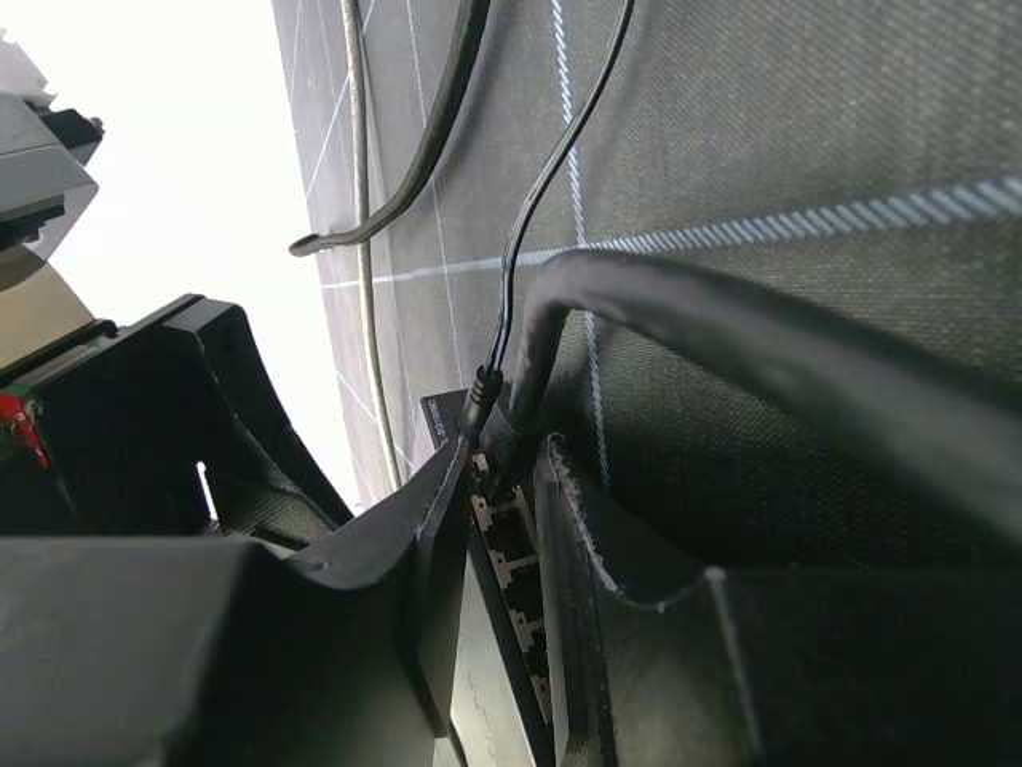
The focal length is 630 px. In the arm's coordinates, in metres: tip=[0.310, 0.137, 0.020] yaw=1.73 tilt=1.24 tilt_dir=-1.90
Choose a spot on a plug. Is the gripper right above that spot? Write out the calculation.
Plug: at (483, 408)
Going straight down, the gripper lands at: (501, 458)
Gap right in the picture ≈ 0.000 m
Gap up in the picture ≈ 0.014 m
Picture right, in the arm's axes = (cos(yaw), sin(yaw)) = (cos(1.73), sin(1.73)) = (-0.159, 0.987)
Picture up, in the arm's axes = (-sin(yaw), cos(yaw)) = (-0.987, -0.159)
Move = gap right × picture right + gap up × picture up = 0.000 × (-0.159, 0.987) + 0.014 × (-0.987, -0.159) = (-0.014, -0.002) m
New position = tip + move = (0.310, 0.137) + (-0.014, -0.002) = (0.296, 0.135) m
Distance to move = √((-0.014)² + (-0.002)²) = 0.014 m
Lined up (within 0.02 m)? 0.014 < 0.02, so yes
